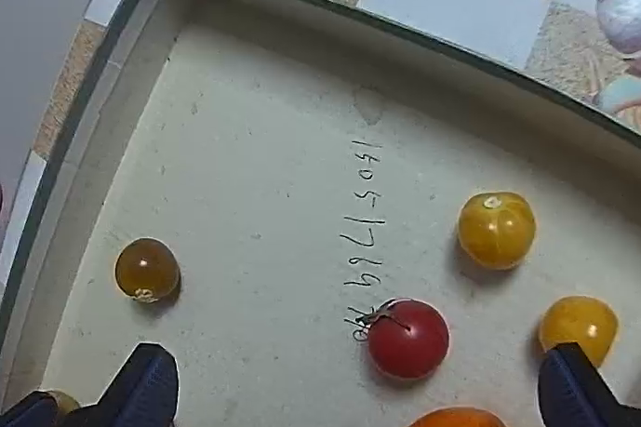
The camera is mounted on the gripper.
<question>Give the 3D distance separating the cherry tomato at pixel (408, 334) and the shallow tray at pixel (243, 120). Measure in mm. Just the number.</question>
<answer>97</answer>
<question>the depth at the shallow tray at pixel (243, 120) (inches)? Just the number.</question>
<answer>7.9</answer>
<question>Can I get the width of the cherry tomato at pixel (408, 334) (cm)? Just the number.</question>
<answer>2.3</answer>
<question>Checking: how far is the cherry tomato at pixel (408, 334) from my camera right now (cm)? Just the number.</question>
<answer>15.5</answer>
